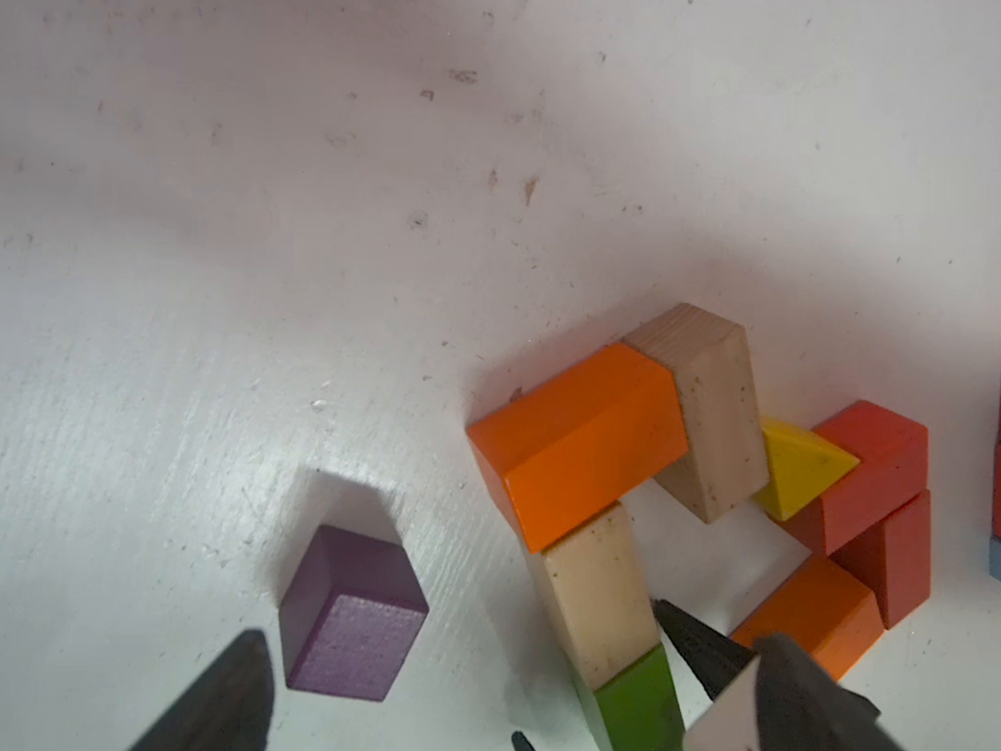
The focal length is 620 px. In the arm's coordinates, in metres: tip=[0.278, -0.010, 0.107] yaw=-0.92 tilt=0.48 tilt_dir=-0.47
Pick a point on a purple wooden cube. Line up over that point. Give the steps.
Purple wooden cube: at (356, 605)
Where the gripper would land: (362, 417)
Error right in the picture: about -0.010 m
Error up in the picture: about -0.036 m
Picture right, in the arm's axes = (cos(yaw), sin(yaw)) = (cos(-0.92), sin(-0.92)) = (0.606, -0.796)
Picture up, in the arm's axes = (-sin(yaw), cos(yaw)) = (0.796, 0.606)
Move = error right * picture right + error up * picture up = -0.010 * (0.606, -0.796) + (-0.036) * (0.796, 0.606) = (-0.035, -0.014) m
New position = tip + move = (0.278, -0.010) + (-0.035, -0.014) = (0.243, -0.024) m
Length of the move = sqrt((-0.035)^2 + (-0.014)^2) = 0.038 m
Lined up before moving (within 0.02 m)? 0.038 >= 0.02, so no
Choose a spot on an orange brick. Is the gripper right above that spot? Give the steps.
Orange brick: at (591, 431)
Where the gripper would land: (362, 417)
Error right in the picture: about 0.059 m
Error up in the picture: about -0.003 m
Picture right, in the arm's axes = (cos(yaw), sin(yaw)) = (cos(-0.92), sin(-0.92)) = (0.606, -0.796)
Picture up, in the arm's axes = (-sin(yaw), cos(yaw)) = (0.796, 0.606)
Move = error right * picture right + error up * picture up = 0.059 * (0.606, -0.796) + (-0.003) * (0.796, 0.606) = (0.033, -0.049) m
New position = tip + move = (0.278, -0.010) + (0.033, -0.049) = (0.311, -0.059) m
Length of the move = sqrt(0.033^2 + (-0.049)^2) = 0.059 m
Lined up (within 0.02 m)? 0.059 >= 0.02, so no
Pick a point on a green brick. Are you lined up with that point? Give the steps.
Green brick: at (634, 708)
Where the gripper would land: (362, 417)
Error right in the picture: about 0.082 m
Error up in the picture: about -0.108 m
Picture right, in the arm's axes = (cos(yaw), sin(yaw)) = (cos(-0.92), sin(-0.92)) = (0.606, -0.796)
Picture up, in the arm's axes = (-sin(yaw), cos(yaw)) = (0.796, 0.606)
Move = error right * picture right + error up * picture up = 0.082 * (0.606, -0.796) + (-0.108) * (0.796, 0.606) = (-0.036, -0.131) m
New position = tip + move = (0.278, -0.010) + (-0.036, -0.131) = (0.242, -0.141) m
Length of the move = sqrt((-0.036)^2 + (-0.131)^2) = 0.136 m
Lined up (within 0.02 m)? 0.136 >= 0.02, so no
